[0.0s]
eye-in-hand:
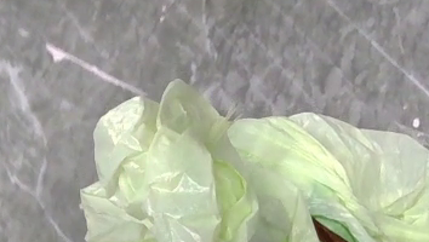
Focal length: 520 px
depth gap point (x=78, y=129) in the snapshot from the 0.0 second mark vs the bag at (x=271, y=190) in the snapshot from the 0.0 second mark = 26 cm
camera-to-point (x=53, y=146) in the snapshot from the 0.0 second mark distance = 41 cm
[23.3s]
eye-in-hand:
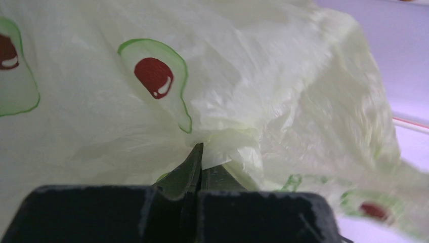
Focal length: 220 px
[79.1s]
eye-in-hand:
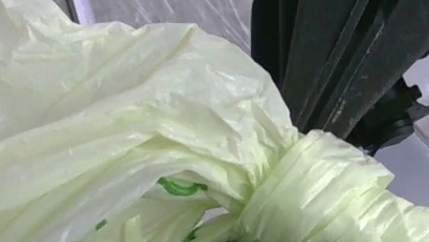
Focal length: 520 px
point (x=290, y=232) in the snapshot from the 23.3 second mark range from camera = 3 cm
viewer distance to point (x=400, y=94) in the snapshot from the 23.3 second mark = 57 cm
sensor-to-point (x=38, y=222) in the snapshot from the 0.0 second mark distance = 39 cm
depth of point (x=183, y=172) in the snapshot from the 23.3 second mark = 9 cm
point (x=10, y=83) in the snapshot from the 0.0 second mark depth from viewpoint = 44 cm
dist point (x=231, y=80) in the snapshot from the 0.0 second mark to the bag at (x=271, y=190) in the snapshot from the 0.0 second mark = 28 cm
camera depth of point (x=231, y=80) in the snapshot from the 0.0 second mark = 43 cm
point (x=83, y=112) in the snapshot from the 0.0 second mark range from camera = 43 cm
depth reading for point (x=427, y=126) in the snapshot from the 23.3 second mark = 60 cm
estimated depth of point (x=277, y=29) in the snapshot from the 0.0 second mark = 45 cm
